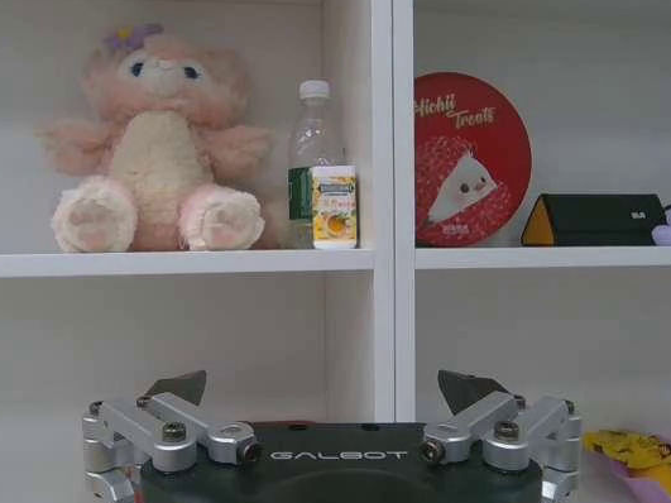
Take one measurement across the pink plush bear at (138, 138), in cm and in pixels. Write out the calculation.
Real size: about 23.7 cm
Edges: (44, 140), (269, 136)
Apparent size = sqrt((269 - 44)^2 + (140 - 136)^2) = 225 px
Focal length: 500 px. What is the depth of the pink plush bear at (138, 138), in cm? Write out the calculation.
Depth = focal length * real size / apparent size = 500 * 23.7 / 225 = 52.7 cm
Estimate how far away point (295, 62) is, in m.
0.66
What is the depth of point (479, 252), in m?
0.45
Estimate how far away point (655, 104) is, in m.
0.73
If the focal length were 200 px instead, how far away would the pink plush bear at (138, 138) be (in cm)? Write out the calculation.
Depth = focal length * real size / apparent size = 200 * 23.7 / 225 = 21.1 cm
